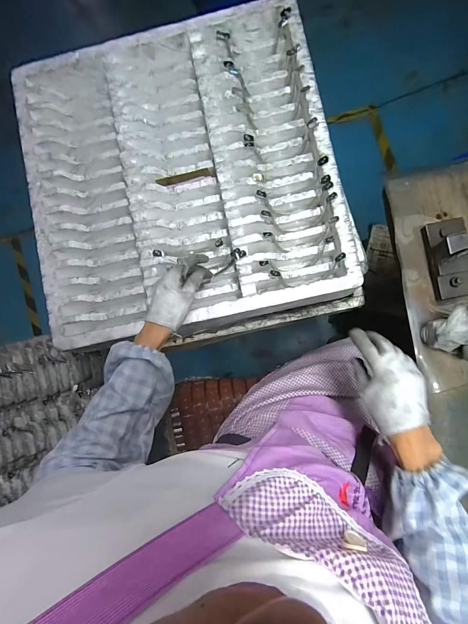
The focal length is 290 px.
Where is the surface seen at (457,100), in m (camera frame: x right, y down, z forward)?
(1.025, -0.957, 1.326)

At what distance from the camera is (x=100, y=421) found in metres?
0.397

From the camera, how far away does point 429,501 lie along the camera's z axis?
28.9 centimetres

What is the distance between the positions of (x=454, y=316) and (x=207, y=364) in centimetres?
97.0

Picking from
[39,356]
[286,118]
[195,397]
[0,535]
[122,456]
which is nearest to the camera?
[0,535]

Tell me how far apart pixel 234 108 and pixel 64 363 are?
0.768 meters

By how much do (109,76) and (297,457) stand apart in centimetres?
73.8

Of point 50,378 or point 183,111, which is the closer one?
point 183,111

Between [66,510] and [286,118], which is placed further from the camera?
[286,118]

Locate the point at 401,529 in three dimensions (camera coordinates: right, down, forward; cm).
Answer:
(19.9, 25.7, 30.6)

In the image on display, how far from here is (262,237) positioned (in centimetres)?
50.0

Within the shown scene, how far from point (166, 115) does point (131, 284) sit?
0.332 meters

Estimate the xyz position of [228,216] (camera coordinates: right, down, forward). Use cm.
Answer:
(-0.7, -16.3, 52.1)

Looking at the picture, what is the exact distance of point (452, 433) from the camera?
447 mm

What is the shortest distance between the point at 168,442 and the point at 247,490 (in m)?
0.493

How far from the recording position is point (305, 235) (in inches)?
20.64

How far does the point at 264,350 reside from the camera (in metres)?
1.314

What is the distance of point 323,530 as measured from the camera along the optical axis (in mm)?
230

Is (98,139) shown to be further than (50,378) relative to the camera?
No

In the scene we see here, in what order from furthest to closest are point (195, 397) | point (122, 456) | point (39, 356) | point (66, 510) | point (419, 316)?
point (39, 356)
point (195, 397)
point (419, 316)
point (122, 456)
point (66, 510)

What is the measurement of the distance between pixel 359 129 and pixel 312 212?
125.8 cm

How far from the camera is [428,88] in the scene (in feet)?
4.305

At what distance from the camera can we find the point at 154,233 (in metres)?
0.550
